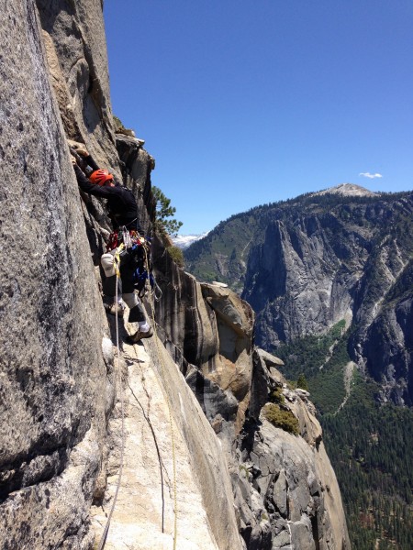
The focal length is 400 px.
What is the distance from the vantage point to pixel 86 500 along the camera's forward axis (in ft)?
17.0

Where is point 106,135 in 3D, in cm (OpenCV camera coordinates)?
(-347, -488, 1395)

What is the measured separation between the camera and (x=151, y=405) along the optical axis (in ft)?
26.8

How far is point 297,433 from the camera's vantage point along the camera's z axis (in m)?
31.8

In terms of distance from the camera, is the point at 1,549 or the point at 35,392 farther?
the point at 35,392

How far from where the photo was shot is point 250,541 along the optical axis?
1842cm

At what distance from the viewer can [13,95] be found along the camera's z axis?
404 cm

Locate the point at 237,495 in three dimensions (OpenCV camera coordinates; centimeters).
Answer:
(145, 1038, 1881)

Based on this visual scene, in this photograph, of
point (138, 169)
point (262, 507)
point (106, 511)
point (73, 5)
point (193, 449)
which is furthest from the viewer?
point (262, 507)

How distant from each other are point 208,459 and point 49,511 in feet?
21.9

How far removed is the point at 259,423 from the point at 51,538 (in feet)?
87.0

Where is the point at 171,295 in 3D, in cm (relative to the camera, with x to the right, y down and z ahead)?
(-187, 109, 2120)

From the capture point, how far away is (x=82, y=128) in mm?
11406

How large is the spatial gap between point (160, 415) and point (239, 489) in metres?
14.5

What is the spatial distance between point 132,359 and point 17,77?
6453 mm

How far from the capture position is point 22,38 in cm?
441

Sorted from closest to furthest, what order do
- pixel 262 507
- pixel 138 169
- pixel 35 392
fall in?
pixel 35 392
pixel 138 169
pixel 262 507

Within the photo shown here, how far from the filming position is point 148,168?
19.6 metres

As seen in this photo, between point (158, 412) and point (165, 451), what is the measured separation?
0.82 meters

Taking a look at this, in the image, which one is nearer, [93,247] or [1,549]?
[1,549]

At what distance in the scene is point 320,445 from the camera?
3838cm

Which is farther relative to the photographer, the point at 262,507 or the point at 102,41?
the point at 262,507

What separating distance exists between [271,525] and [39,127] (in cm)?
2449
